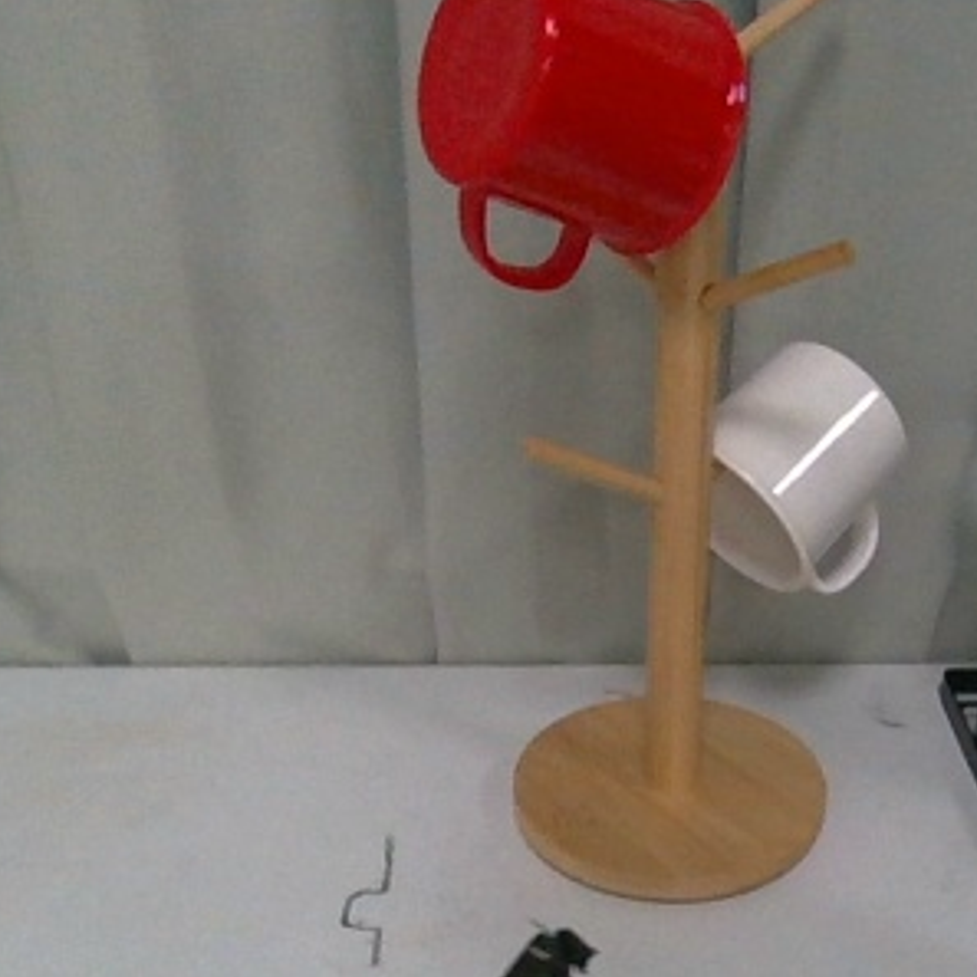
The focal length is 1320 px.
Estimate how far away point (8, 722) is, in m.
0.57
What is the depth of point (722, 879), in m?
0.48
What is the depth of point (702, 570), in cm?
47.1
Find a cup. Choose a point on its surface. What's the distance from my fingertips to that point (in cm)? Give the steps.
Where the fingertips would meet: pixel (747, 945), depth ≈ 10.2 cm
Cup: pixel (583, 97), depth ≈ 33.7 cm
Ahead = object depth - fingertip depth = 33.7 - 10.2 = 23.5 cm
Right of the fingertips ≈ -2.1 cm
Down from the fingertips ≈ -16.9 cm
Total distance = √(ahead² + right² + down²) = √(23.5² + (-2.1)² + (-16.9)²) = 29.0 cm
